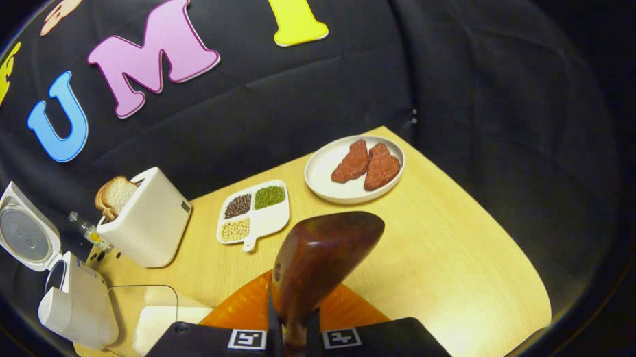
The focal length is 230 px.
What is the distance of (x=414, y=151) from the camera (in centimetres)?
41.6

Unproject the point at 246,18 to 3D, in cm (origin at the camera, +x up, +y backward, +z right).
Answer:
(46.9, -39.1, -16.4)

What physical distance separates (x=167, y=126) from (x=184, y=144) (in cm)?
8.3

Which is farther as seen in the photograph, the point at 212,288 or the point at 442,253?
the point at 212,288

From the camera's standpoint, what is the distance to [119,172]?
48.9 cm

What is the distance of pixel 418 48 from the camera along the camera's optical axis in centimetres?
52.1

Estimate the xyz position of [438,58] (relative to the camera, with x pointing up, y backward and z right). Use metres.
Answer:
(0.403, -0.491, 0.382)

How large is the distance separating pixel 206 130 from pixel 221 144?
6.4 cm

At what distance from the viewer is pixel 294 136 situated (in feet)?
2.055

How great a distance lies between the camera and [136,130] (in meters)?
0.451

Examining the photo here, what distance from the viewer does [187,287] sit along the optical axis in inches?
11.63

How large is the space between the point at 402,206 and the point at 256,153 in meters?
0.449

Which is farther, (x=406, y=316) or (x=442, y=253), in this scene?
(x=442, y=253)

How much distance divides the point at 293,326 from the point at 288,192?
0.366m

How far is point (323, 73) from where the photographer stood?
54.7 centimetres

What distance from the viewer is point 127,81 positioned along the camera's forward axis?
1.195 feet

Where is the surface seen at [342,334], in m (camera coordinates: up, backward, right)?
(-0.069, -0.064, 0.012)

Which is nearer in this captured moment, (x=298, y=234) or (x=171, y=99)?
(x=298, y=234)

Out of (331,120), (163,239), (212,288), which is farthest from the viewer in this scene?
(331,120)

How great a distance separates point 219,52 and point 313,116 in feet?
1.103

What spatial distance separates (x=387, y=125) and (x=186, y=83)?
640mm

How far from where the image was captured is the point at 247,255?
0.336 m

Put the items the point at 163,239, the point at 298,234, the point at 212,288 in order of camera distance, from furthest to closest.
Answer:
1. the point at 163,239
2. the point at 212,288
3. the point at 298,234
